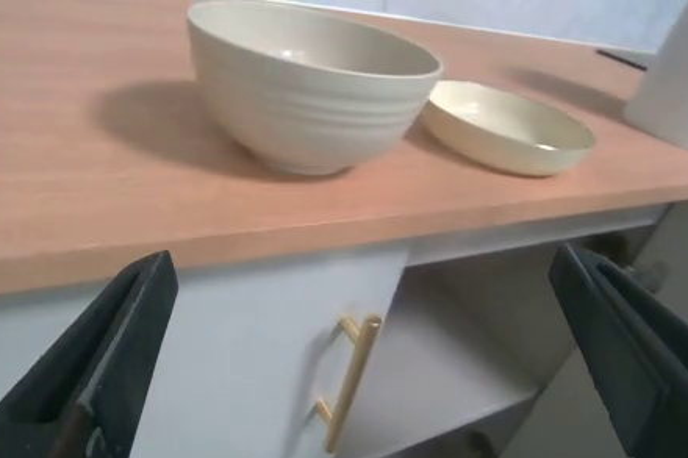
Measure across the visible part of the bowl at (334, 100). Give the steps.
Physical span: about 12.3 cm
Edges: (193, 58), (412, 123)
Span in pixels = sqrt((412 - 193)^2 + (123 - 58)^2) = 228 px
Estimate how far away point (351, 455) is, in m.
0.59
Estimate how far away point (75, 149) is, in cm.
26.9
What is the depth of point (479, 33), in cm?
92.5
